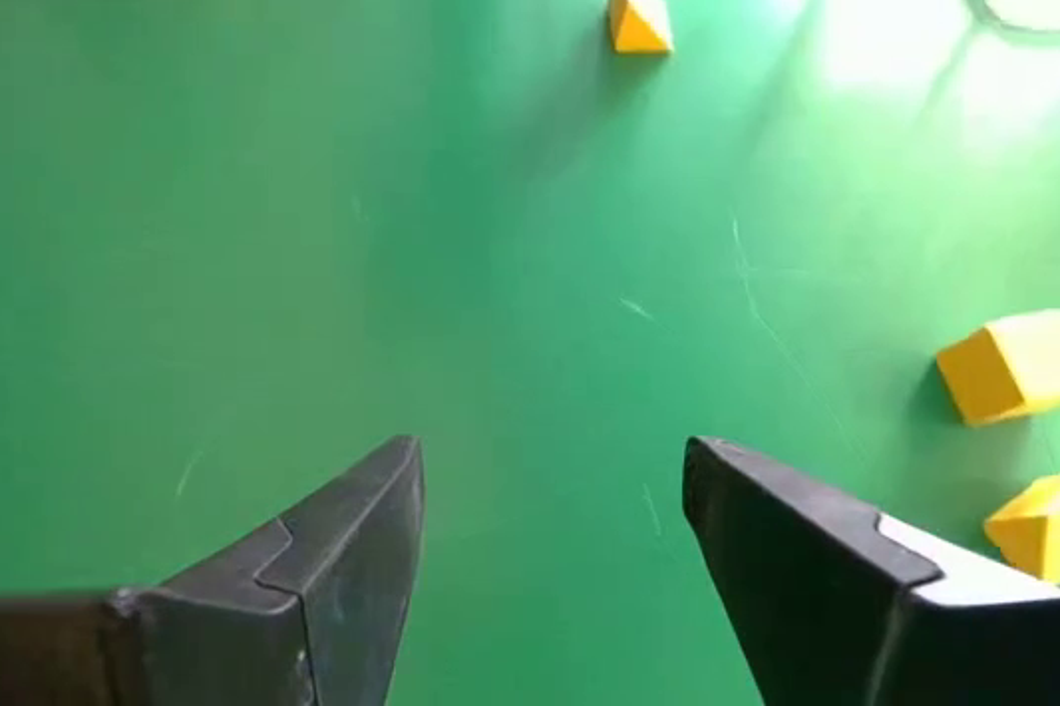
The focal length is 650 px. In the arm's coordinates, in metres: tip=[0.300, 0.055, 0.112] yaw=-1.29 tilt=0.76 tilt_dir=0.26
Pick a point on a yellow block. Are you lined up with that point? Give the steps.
Yellow block: at (1019, 368)
Where the gripper would land if lowered straight down: (527, 547)
Gap right in the picture ≈ 0.170 m
Gap up in the picture ≈ 0.057 m
Picture right, in the arm's axes = (cos(yaw), sin(yaw)) = (cos(-1.29), sin(-1.29)) = (0.277, -0.961)
Picture up, in the arm's axes = (-sin(yaw), cos(yaw)) = (0.961, 0.277)
Move = gap right · picture right + gap up · picture up = 0.170 · (0.277, -0.961) + 0.057 · (0.961, 0.277) = (0.102, -0.148) m
Goal = tip + move = (0.300, 0.055) + (0.102, -0.148) = (0.402, -0.093) m
Distance to move = √(0.102² + (-0.148)²) = 0.180 m
Lined up (within 0.02 m)? 0.180 ≥ 0.02, so no
